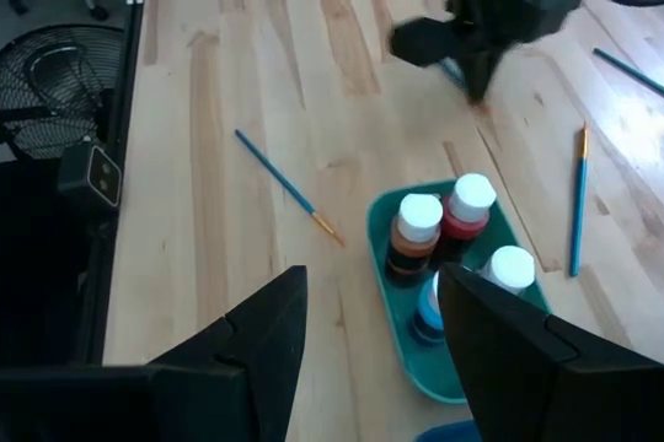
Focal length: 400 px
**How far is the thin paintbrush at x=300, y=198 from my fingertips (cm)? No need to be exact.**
27 cm

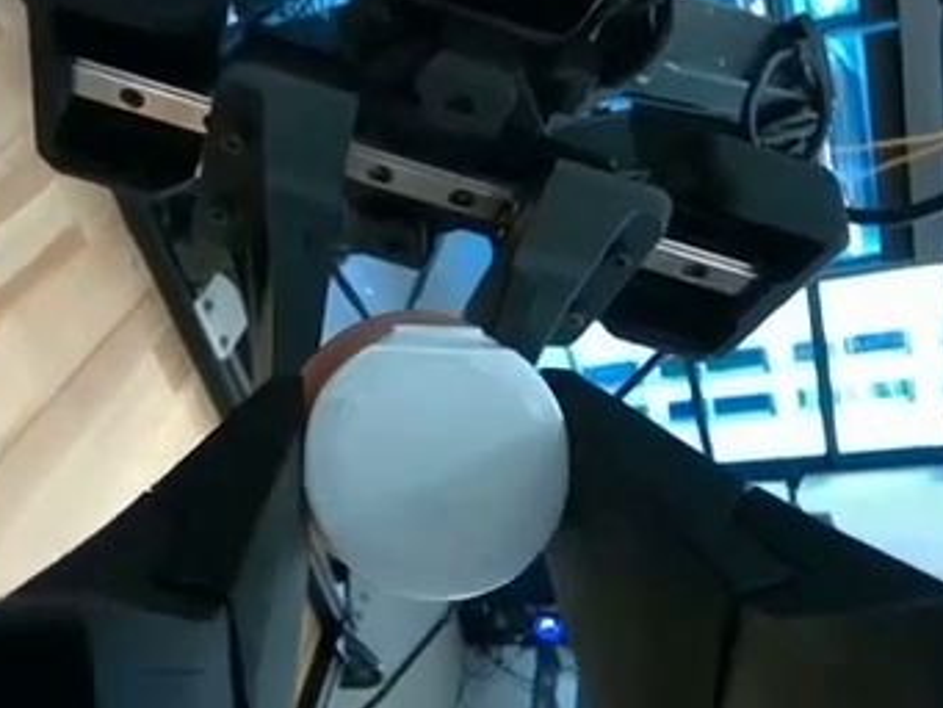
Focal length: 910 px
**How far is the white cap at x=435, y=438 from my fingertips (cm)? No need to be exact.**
2 cm

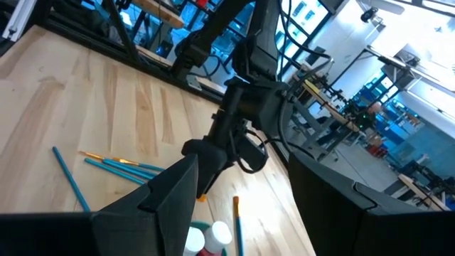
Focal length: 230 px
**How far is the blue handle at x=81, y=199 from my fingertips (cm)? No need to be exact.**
27 cm

